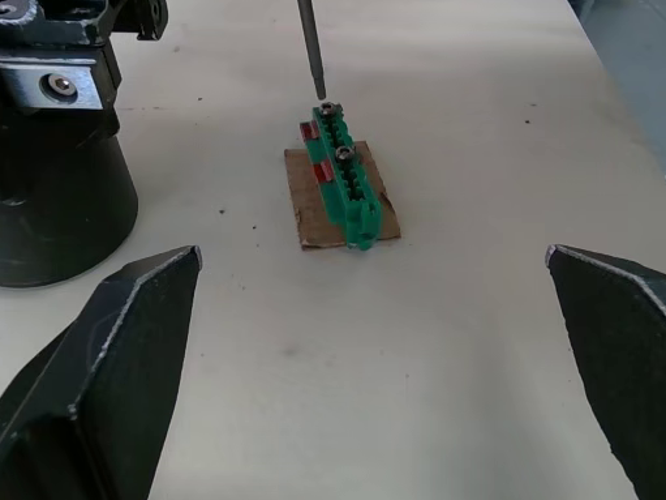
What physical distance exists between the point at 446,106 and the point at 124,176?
0.111 metres

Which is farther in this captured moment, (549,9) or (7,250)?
(549,9)

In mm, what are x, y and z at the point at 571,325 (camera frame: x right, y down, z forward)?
(43, 14, 92)

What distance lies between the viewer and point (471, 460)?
10.6cm

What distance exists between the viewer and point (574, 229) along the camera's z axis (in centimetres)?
14.6

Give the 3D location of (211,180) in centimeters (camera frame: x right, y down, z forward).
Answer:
(-3.7, -2.1, 15.7)

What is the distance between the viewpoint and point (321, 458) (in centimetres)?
10.6

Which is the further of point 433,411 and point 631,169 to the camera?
point 631,169

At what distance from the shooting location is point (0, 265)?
12.2 centimetres

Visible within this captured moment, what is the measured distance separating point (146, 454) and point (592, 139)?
16.5 centimetres

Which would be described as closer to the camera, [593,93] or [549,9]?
[593,93]

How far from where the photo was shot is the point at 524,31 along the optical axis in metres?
0.218

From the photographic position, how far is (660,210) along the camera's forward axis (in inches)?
5.94

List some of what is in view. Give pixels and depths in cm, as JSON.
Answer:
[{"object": "small green-and-brown block", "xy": [346, 187], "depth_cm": 13.7}]

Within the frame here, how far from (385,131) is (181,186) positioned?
6.9 cm

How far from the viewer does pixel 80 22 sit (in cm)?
8.5

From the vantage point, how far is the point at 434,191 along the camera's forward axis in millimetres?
155

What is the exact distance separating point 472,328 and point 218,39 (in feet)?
0.512
